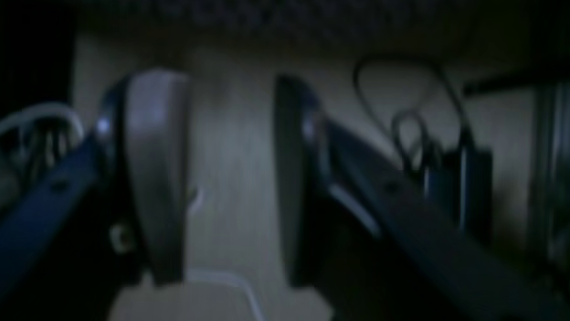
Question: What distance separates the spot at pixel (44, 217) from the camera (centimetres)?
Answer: 7.2 cm

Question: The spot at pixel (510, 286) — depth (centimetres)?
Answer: 6.4 cm

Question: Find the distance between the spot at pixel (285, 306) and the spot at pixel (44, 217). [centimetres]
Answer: 93.1 cm

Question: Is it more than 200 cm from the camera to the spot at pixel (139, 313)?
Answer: no

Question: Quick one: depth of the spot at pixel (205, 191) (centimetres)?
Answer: 91.3 cm

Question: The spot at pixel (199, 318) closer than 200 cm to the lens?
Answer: yes

